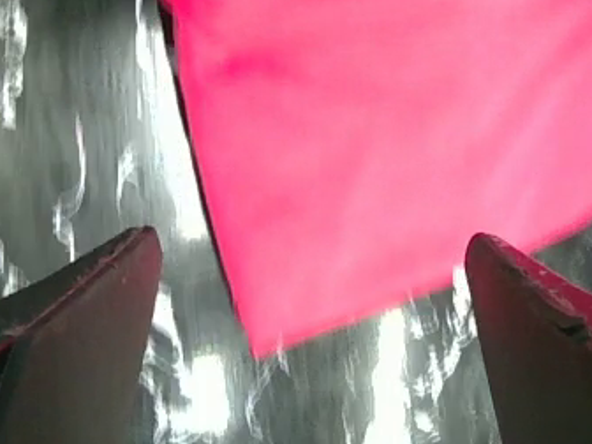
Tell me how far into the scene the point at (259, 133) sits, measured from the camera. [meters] Approx. 0.263 meters
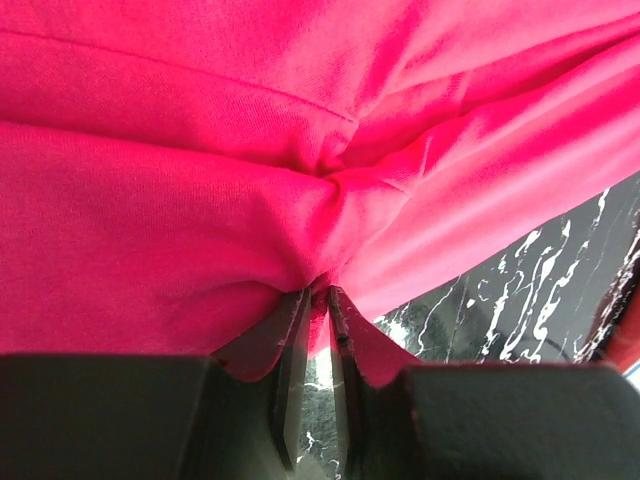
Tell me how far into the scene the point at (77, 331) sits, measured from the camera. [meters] Approx. 0.112 meters
